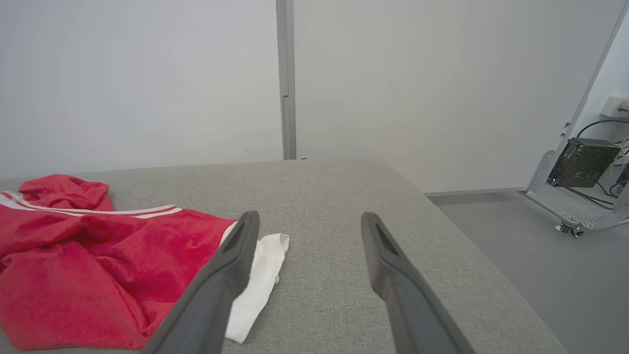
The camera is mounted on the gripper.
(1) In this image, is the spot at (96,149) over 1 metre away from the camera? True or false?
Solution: false
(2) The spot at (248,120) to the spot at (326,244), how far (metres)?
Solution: approx. 0.452 metres
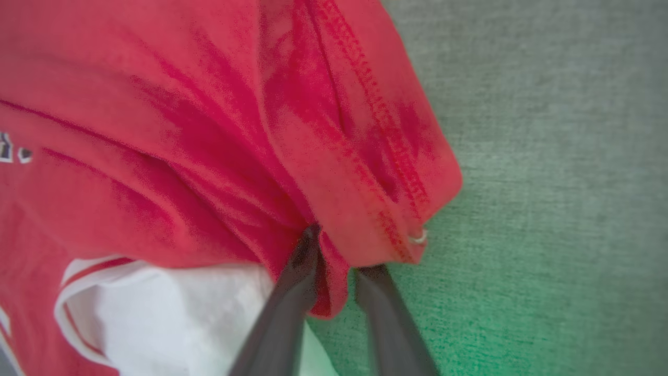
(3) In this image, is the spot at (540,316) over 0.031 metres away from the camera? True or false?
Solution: true
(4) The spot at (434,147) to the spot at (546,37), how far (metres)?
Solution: approx. 0.044 metres
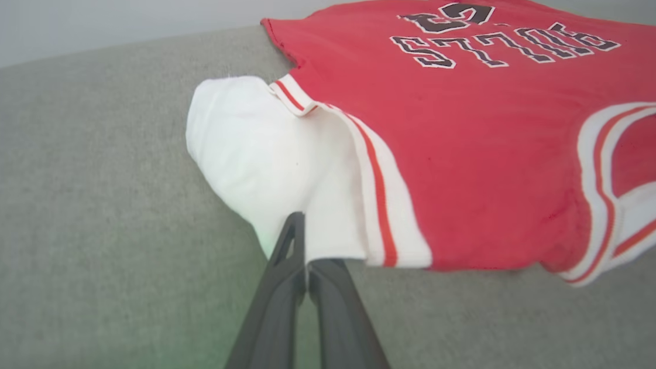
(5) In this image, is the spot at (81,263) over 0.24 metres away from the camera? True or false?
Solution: false
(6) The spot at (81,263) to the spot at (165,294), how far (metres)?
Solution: approx. 0.050 metres
